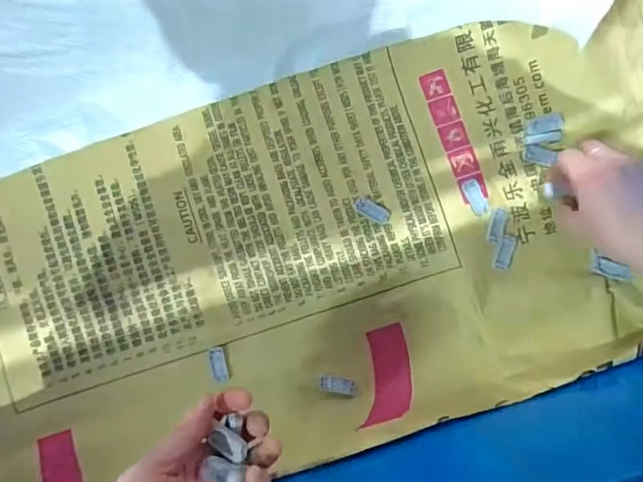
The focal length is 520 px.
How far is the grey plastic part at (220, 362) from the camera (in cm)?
51.4
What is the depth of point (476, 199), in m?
0.505
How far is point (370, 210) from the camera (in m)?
0.514
